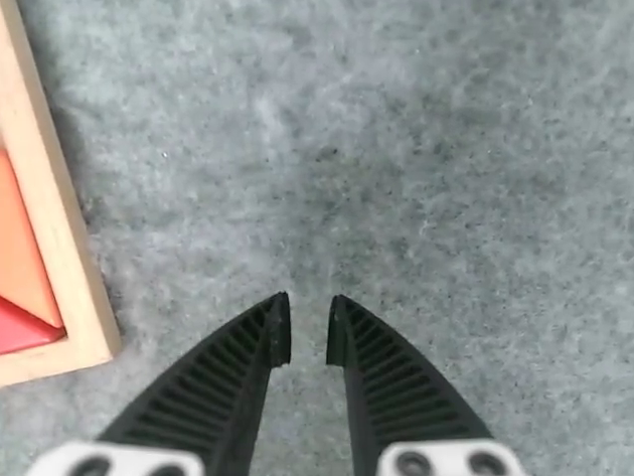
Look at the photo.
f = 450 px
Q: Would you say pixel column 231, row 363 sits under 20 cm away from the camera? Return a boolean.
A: true
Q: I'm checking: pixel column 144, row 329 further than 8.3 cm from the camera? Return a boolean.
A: true
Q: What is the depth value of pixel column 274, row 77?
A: 13 cm
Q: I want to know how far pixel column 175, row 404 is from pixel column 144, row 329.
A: 6 cm
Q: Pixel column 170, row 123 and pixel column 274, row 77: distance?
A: 3 cm
